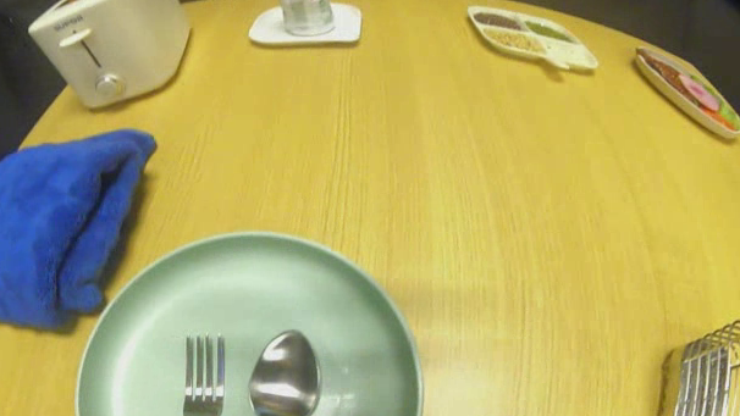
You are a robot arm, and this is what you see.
Please estimate how far the surface at (148, 321) lies from the surface at (436, 242). In centimeters, please.
=> Close to 20.2 cm.
Please estimate how far the surface at (342, 306) lies from the surface at (533, 212). In centimeters, please.
=> Close to 17.6 cm.
Please estimate how far the surface at (415, 210) lies from the surface at (564, 226). In centimeters, please.
=> Close to 12.4 cm.
From this vantage point, how far off is the surface at (342, 306)? In centimeters, please.
=> Roughly 21.7 cm from the viewpoint.
Can you tell me which is farther away, the surface at (148, 321) or the surface at (564, 226)?
=> The surface at (564, 226) lies farther out.
How far is the surface at (436, 242) from where the picture was taken? In centimeters, please.
=> About 27.4 cm.
How far is the surface at (533, 212) from me, looking through this camera? In centimeters, please.
=> The camera is 29.3 cm from the surface at (533, 212).
What distance separates the surface at (415, 210) from the camera? In centimeters, please.
=> Maybe 28.9 cm.
